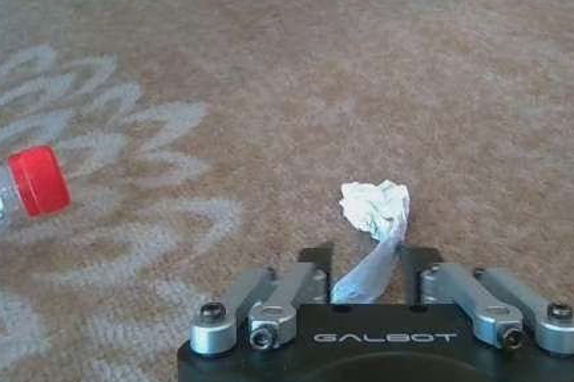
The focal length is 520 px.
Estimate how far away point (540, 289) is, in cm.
23.3
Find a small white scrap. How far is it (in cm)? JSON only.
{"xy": [376, 210], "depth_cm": 25.9}
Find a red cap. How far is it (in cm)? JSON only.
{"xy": [39, 179], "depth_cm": 23.6}
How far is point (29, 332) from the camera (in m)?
0.218
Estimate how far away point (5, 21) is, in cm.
43.8
